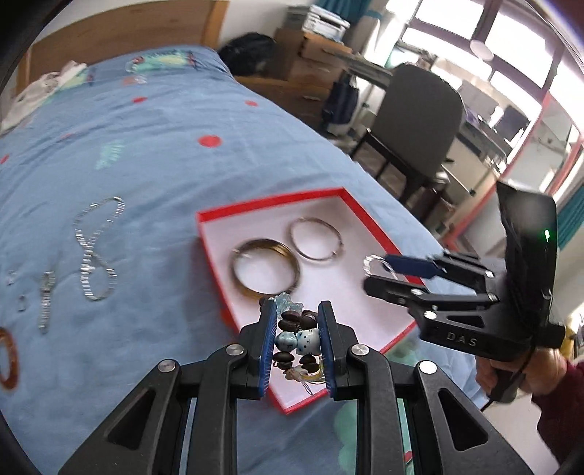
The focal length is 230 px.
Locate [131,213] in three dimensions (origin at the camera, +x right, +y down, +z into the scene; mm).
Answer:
(-203, -43, 220)

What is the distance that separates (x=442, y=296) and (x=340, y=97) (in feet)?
5.318

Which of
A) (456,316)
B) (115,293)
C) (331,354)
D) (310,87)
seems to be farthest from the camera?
(310,87)

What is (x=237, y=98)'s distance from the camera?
1.884 ft

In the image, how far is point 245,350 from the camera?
2.90 inches

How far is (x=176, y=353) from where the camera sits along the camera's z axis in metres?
0.154

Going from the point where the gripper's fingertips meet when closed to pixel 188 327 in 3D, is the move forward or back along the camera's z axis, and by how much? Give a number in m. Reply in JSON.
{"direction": "forward", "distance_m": 0.040}

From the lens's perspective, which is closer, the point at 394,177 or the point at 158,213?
the point at 158,213

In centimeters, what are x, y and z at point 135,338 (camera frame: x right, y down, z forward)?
(-14.0, 7.7, 14.7)

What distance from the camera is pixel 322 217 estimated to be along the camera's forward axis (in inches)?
12.21

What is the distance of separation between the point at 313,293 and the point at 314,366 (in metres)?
0.139

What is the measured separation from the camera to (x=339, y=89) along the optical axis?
1264mm

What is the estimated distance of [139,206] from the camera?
0.231 meters

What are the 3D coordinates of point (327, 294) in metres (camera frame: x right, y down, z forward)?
(0.034, 0.050, 0.240)

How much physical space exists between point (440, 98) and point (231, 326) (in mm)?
1006

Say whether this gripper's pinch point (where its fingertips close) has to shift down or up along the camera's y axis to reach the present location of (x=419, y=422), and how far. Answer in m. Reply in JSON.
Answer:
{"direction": "down", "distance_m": 0.017}

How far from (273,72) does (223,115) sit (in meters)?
1.327

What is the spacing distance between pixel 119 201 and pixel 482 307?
39.0 cm

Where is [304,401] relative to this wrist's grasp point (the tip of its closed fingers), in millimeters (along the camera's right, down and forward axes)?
(7, 82, 13)

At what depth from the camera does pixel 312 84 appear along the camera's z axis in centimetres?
136.6

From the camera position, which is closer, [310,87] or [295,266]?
[295,266]

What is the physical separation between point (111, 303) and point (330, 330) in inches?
7.91

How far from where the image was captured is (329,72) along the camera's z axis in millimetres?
1325

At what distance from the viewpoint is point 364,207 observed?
1.170 ft

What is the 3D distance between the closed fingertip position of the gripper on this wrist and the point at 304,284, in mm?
110

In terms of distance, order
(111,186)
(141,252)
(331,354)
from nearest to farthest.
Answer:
1. (331,354)
2. (141,252)
3. (111,186)

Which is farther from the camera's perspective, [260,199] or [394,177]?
[394,177]
